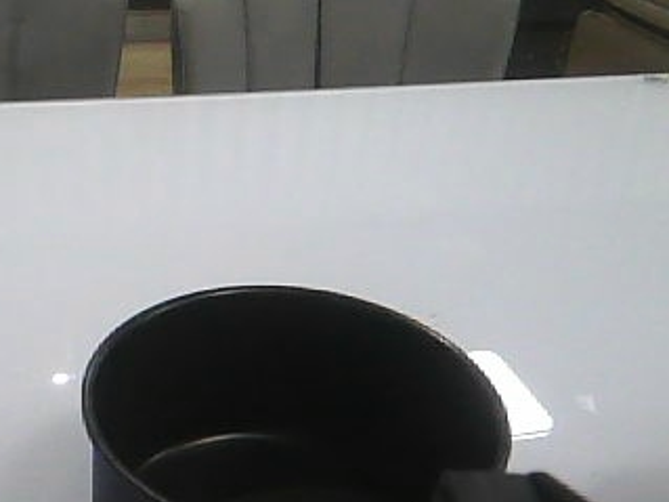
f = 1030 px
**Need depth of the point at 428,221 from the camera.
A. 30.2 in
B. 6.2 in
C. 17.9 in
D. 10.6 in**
A. 30.2 in

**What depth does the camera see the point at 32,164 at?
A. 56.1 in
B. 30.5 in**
B. 30.5 in

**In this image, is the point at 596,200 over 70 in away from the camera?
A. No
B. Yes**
A. No

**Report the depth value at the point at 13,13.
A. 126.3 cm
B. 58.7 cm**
A. 126.3 cm

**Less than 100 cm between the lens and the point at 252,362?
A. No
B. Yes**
B. Yes

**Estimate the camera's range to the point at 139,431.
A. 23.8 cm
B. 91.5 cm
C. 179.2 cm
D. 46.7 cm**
D. 46.7 cm

